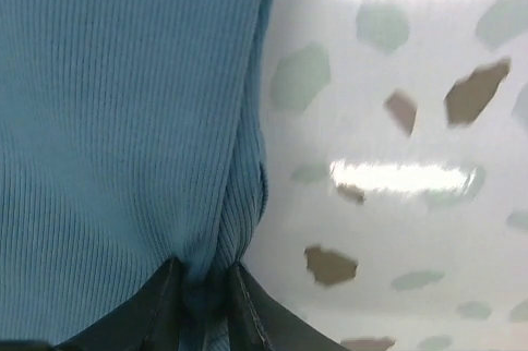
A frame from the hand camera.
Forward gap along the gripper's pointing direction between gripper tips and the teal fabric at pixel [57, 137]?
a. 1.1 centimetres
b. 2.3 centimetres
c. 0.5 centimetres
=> b
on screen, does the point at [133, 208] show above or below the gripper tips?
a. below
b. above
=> b
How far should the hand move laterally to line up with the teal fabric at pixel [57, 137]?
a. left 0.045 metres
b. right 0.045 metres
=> a
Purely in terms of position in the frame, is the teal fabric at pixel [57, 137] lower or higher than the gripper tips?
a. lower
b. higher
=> b
